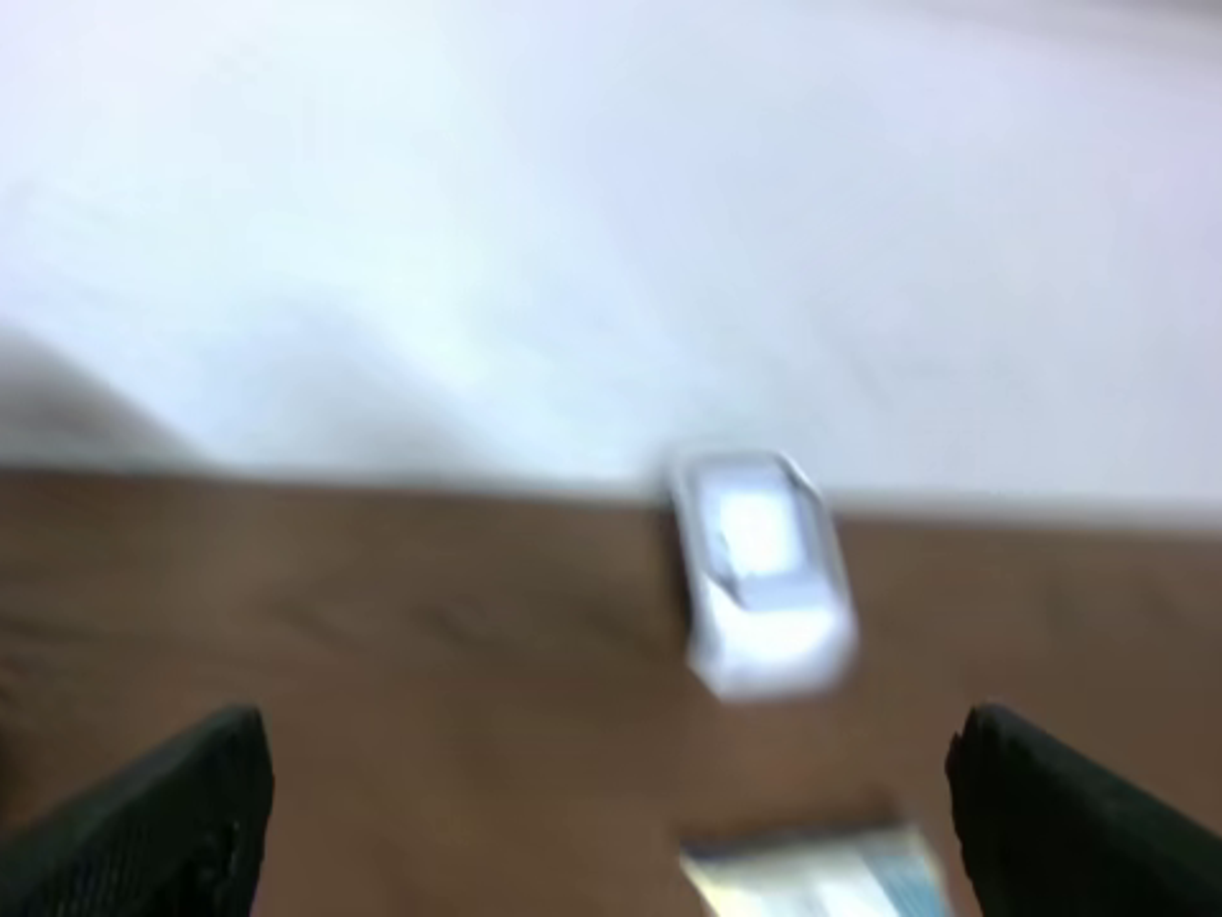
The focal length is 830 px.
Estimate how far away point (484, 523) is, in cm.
57.6
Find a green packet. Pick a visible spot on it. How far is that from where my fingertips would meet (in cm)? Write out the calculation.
Where the fingertips would meet: at (595, 752), depth ≈ 9.5 cm
Green packet: at (861, 869), depth ≈ 45.2 cm
Forward = object depth − fingertip depth = 45.2 − 9.5 = 35.7 cm
Right of the fingertips ≈ 14.3 cm
Down from the fingertips ≈ 19.2 cm
Total distance = √(forward² + right² + down²) = √(35.7² + 14.3² + 19.2²) = 43.0 cm
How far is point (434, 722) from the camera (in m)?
0.475
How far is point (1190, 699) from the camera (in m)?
0.573
